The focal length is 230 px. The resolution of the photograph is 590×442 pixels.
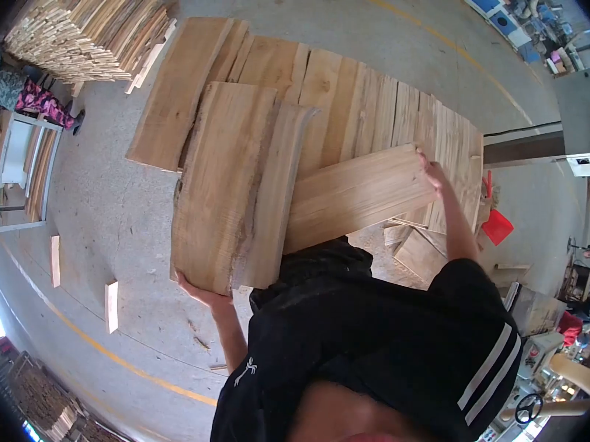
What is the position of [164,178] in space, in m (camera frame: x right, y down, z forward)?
(-0.864, -0.271, 1.295)

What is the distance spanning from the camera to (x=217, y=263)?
468 mm

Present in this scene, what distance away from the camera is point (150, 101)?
0.43m

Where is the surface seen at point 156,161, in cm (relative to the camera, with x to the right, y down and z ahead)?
(-32.9, -13.9, 45.2)

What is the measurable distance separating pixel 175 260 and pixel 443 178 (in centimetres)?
67.8

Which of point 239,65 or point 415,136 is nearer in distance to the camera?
point 239,65

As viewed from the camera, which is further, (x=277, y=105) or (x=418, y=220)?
(x=418, y=220)

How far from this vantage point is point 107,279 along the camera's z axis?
54.18 inches

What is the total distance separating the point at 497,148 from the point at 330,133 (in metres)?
1.40

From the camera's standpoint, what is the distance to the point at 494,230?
1399 mm

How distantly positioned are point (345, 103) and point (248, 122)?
310 mm

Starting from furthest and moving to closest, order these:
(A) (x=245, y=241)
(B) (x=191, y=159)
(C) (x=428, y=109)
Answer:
(C) (x=428, y=109)
(A) (x=245, y=241)
(B) (x=191, y=159)

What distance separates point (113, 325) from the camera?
1298 mm

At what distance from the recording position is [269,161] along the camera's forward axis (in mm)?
522

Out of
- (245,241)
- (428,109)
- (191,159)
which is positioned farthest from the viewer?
(428,109)

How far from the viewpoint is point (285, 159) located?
52.3 cm

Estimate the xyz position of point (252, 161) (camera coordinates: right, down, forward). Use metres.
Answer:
(-0.088, -0.122, 0.453)

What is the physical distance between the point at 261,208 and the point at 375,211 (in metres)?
0.29

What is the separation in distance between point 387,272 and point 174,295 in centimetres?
154.0

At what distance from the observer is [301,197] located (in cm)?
55.1

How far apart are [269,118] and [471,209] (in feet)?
2.70

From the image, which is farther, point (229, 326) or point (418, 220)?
point (418, 220)

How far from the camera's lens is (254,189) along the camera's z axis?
0.51 metres
